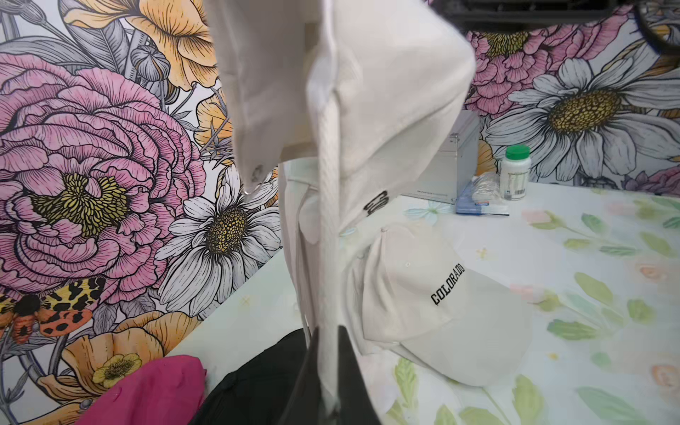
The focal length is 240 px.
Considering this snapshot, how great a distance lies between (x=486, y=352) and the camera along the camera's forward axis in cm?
32.4

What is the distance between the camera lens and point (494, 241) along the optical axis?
1.516 ft

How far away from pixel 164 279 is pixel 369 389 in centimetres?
40.9

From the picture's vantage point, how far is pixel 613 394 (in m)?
0.263

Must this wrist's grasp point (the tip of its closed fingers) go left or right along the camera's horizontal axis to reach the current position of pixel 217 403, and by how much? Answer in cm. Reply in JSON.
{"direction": "left", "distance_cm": 11.5}

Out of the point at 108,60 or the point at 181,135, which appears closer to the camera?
the point at 108,60

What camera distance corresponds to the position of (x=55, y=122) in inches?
12.74

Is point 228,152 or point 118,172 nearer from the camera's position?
point 118,172

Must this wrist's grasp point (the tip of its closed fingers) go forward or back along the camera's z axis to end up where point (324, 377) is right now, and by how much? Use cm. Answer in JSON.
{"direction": "back", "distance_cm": 2.7}

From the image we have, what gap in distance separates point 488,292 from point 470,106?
455 millimetres

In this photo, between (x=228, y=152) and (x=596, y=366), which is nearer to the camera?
(x=596, y=366)

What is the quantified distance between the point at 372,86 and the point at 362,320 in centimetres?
38.0

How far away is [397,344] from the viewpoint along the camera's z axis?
14.38 inches

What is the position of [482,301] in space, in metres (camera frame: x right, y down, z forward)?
(0.238, 0.143, 0.379)

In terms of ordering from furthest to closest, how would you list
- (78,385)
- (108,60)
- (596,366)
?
(78,385) > (108,60) > (596,366)

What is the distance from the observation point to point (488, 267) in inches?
16.71

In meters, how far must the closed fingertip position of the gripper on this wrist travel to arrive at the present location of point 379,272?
0.284

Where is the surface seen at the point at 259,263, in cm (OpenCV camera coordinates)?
(-18.8, 14.0, 61.2)

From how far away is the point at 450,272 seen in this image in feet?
1.156

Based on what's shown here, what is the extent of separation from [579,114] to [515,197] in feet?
0.671

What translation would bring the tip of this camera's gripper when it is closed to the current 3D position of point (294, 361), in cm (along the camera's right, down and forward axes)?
(-4.3, 11.2, 17.0)

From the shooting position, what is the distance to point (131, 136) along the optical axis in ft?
1.264

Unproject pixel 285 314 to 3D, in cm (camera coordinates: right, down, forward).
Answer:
(-9.3, 20.0, 46.7)

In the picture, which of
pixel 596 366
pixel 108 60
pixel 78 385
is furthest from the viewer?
pixel 78 385

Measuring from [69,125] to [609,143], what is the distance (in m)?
0.963

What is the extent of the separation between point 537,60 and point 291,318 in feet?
2.320

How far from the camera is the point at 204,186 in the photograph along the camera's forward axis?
482mm
